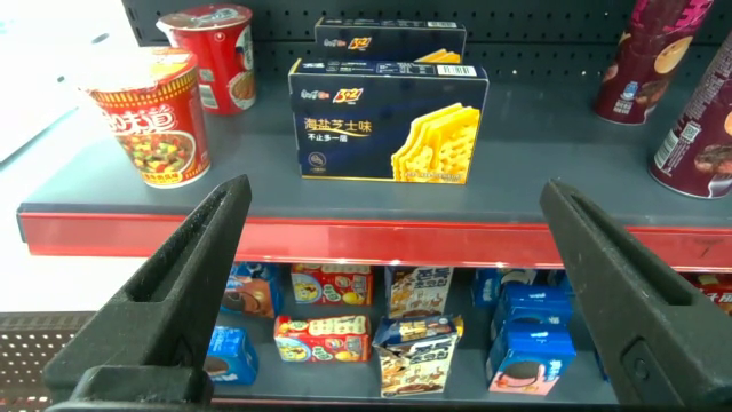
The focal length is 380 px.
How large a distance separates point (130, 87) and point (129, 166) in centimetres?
12.3

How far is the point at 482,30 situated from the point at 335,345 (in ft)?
1.68

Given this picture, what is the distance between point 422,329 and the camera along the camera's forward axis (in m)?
0.52

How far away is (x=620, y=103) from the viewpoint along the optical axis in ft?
1.43

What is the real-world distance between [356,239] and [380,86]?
12.4 cm

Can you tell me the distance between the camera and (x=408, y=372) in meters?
0.54

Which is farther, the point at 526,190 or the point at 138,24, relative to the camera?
the point at 138,24

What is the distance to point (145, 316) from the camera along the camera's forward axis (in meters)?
0.07

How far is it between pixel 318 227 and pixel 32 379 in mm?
283

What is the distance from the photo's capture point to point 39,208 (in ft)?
1.06

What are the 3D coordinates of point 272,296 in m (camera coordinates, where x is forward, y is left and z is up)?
(0.663, 0.165, -0.154)

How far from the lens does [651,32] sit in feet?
1.26

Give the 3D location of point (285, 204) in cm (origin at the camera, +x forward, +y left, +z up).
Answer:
(32.0, 6.9, 0.5)

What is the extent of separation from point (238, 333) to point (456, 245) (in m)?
0.41

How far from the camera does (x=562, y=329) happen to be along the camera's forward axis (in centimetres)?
54.2

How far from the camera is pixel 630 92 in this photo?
422 millimetres

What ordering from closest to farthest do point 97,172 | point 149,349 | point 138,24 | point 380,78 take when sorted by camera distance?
1. point 149,349
2. point 380,78
3. point 97,172
4. point 138,24

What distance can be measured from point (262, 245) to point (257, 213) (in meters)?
0.03

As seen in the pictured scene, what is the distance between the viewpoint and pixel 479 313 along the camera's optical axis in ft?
2.27

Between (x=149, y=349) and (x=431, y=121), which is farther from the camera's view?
(x=431, y=121)

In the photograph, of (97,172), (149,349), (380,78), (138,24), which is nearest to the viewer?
(149,349)

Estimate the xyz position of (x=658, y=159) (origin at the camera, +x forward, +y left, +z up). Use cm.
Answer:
(36.1, -28.5, 4.9)

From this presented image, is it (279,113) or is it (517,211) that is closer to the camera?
(517,211)
